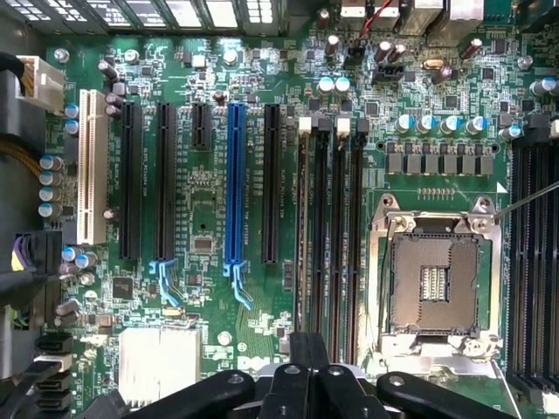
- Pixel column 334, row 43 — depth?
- 18.9 cm
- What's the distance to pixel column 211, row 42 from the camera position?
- 20.2 cm
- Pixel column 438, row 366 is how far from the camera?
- 19.2 cm
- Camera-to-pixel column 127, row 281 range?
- 20.4 cm
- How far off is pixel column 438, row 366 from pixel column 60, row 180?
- 24.4 cm
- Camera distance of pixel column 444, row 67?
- 18.9 cm
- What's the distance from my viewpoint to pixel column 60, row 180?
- 20.2 cm
